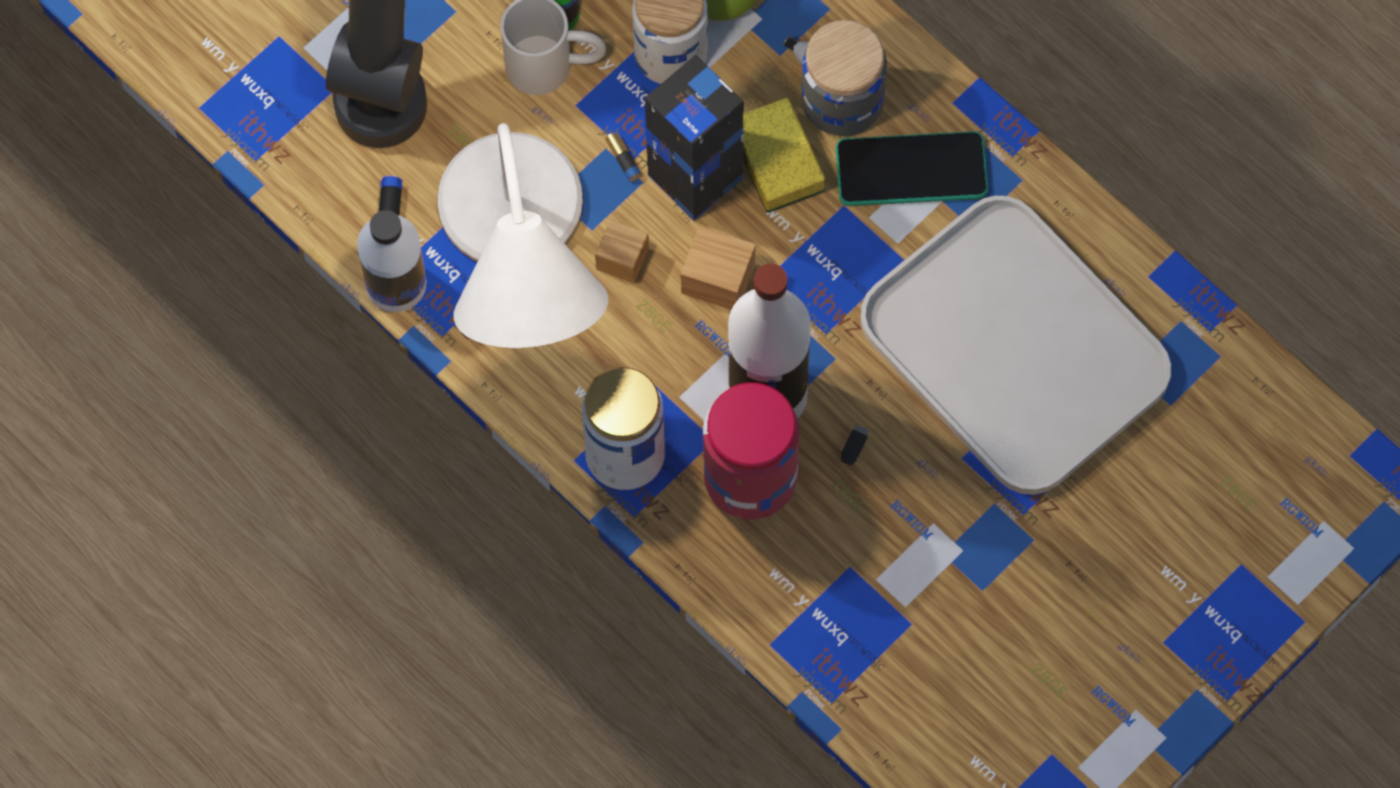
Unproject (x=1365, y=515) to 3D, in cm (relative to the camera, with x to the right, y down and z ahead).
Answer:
(63.6, 11.6, 441.2)

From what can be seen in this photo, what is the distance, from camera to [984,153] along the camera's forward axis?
4537 millimetres

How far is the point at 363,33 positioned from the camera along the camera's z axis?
173.28 inches

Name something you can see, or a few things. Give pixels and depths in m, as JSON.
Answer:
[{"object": "jar", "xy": [623, 428], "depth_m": 4.291}, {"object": "box", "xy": [694, 137], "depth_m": 4.347}]

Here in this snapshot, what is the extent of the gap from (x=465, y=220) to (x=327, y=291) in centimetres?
83.2

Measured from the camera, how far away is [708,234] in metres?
4.461

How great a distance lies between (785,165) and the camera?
4504 millimetres

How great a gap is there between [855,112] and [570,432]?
419mm

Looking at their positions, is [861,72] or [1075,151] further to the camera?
[1075,151]

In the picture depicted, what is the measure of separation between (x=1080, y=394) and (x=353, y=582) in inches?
42.32

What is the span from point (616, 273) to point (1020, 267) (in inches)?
15.49

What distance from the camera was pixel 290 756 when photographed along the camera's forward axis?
5117 millimetres

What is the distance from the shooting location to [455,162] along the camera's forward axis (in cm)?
452.5

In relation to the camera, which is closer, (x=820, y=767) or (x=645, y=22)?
(x=645, y=22)

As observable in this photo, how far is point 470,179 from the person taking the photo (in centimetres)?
451.8

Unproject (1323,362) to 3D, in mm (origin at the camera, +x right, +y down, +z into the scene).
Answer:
(712, -36, 5273)

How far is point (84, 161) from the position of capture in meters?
5.368
